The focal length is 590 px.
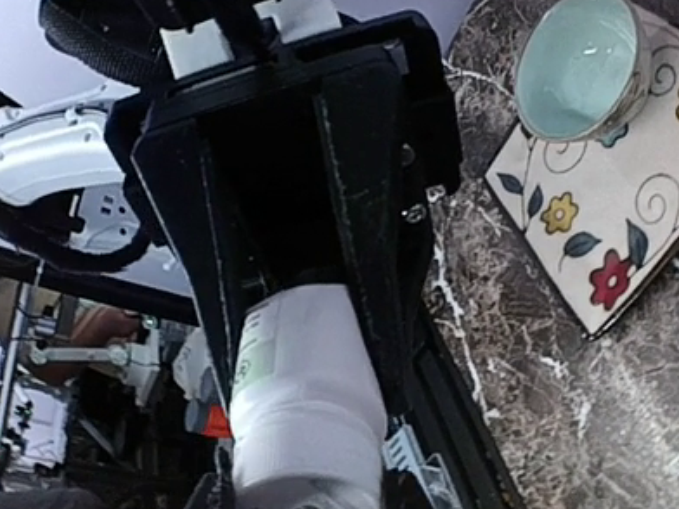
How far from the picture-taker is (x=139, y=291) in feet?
2.707

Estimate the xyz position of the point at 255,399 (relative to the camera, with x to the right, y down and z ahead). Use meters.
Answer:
(-0.015, 0.026, 0.102)

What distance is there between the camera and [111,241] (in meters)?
0.458

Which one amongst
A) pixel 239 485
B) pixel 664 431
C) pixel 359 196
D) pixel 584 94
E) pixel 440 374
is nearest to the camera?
pixel 239 485

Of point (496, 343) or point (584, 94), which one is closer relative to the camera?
point (584, 94)

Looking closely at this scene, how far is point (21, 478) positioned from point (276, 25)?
3.535m

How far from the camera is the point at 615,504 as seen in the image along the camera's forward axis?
34.4 centimetres

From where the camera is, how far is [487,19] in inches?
23.66

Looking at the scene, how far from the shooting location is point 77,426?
11.084 feet

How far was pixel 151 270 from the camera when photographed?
82.1 cm

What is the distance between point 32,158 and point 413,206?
11.38 inches

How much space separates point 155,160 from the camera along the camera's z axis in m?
0.144

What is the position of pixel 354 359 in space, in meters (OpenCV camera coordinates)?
(0.003, 0.019, 0.109)

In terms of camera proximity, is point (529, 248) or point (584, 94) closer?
point (584, 94)

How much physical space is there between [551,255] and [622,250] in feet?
0.209

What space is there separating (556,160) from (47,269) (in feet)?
2.176

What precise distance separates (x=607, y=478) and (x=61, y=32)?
407 millimetres

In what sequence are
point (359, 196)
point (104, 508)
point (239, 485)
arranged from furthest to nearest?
point (104, 508), point (359, 196), point (239, 485)

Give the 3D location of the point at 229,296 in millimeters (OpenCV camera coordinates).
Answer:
(-23, 9, 126)

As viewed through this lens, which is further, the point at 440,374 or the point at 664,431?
the point at 440,374

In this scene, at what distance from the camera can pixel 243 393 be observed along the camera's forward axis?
106 millimetres

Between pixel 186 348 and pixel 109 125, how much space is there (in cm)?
90.1

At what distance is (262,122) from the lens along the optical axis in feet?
0.491
